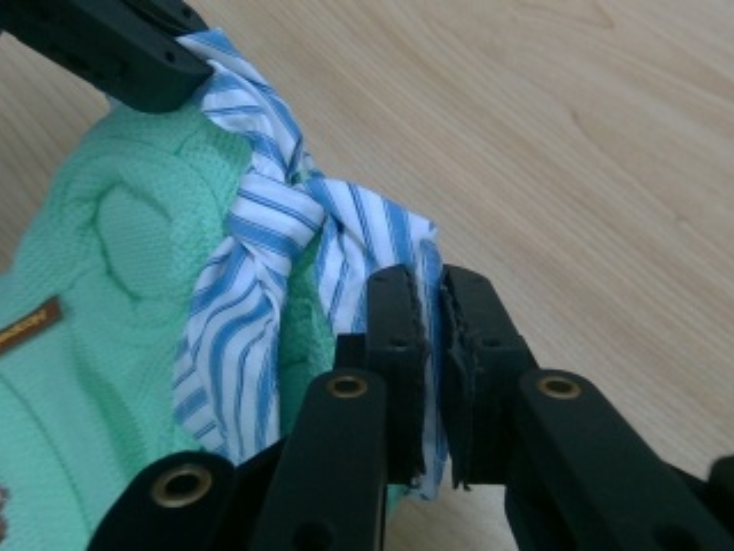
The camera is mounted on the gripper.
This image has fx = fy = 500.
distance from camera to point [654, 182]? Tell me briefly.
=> The depth is 17.9 centimetres.
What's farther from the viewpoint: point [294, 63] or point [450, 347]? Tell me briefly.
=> point [294, 63]
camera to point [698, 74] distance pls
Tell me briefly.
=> It's 19.6 centimetres away.
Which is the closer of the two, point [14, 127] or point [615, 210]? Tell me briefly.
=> Point [615, 210] is nearer the lens.
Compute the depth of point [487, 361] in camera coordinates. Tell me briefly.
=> About 7.2 centimetres.
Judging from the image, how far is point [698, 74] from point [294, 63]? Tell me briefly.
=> Just about 16.8 centimetres.
